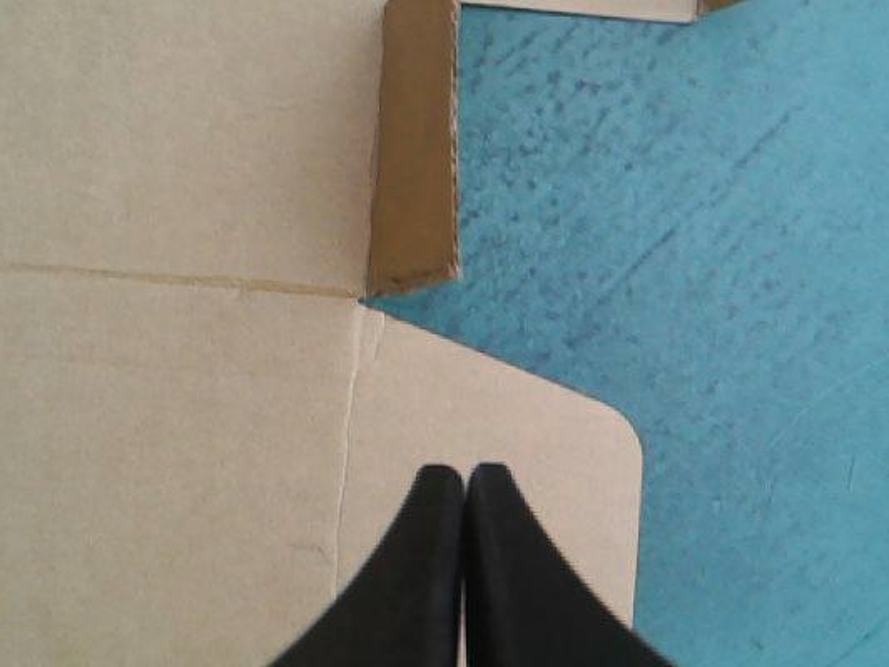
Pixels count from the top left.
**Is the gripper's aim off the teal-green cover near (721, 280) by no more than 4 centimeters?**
no

